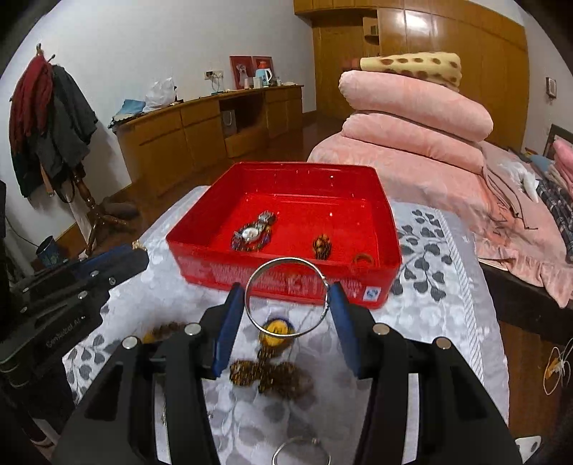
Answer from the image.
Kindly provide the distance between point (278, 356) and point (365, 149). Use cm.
around 79.1 centimeters
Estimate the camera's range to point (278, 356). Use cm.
around 18.2 centimeters
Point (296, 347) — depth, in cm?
around 19.1 centimeters
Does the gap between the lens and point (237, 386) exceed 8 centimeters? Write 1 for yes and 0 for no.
1
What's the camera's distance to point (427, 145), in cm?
around 66.7 centimeters
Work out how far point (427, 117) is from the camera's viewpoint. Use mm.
around 607 millimeters
